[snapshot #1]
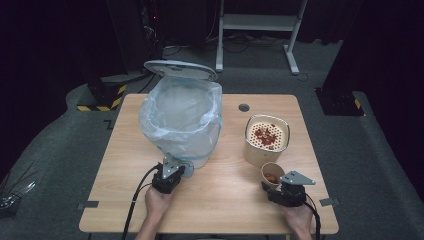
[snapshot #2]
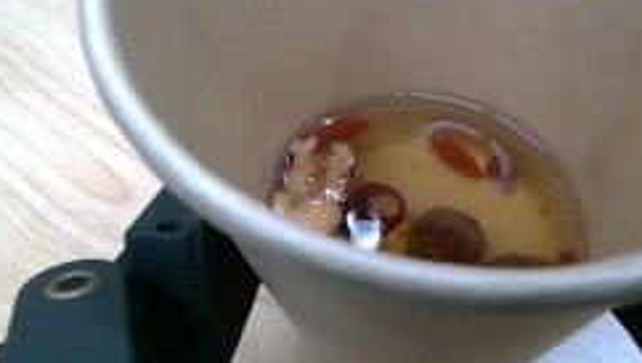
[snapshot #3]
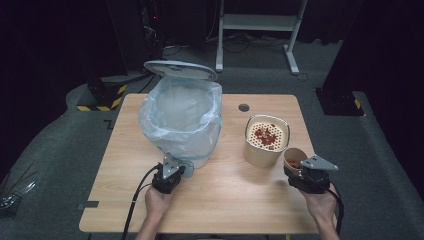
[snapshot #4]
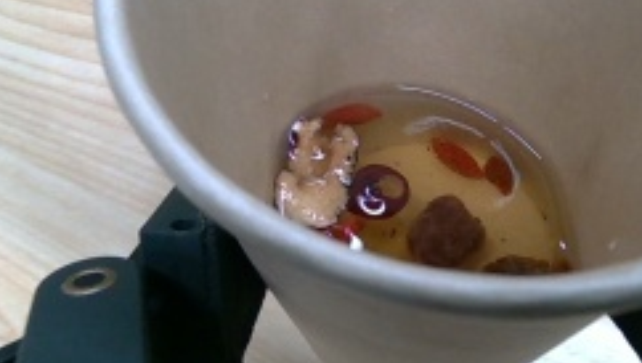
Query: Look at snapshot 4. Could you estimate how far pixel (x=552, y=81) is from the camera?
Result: Roughly 10 cm
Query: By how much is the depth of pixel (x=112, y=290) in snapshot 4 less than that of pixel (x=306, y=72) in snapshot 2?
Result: 4 cm
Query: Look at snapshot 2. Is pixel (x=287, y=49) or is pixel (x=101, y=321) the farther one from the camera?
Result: Pixel (x=287, y=49)
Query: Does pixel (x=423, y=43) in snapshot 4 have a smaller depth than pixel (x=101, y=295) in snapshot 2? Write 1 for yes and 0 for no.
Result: 0
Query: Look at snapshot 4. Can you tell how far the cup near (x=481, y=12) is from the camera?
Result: Roughly 10 cm
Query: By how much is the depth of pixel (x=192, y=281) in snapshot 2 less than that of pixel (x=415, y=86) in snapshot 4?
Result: 5 cm
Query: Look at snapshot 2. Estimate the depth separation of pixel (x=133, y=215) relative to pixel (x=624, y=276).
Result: Roughly 11 cm
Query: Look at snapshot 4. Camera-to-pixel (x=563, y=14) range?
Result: Roughly 9 cm
